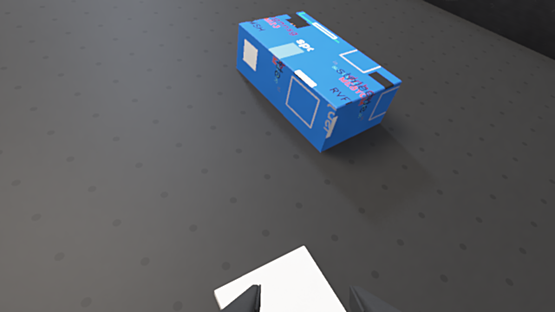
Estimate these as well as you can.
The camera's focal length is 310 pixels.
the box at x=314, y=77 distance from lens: 25.4 centimetres
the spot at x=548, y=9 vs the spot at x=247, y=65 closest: the spot at x=247, y=65
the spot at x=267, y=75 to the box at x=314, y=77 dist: 5.5 centimetres
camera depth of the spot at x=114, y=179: 22.1 centimetres
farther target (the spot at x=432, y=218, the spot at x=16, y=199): the spot at x=432, y=218
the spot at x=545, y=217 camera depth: 25.8 centimetres
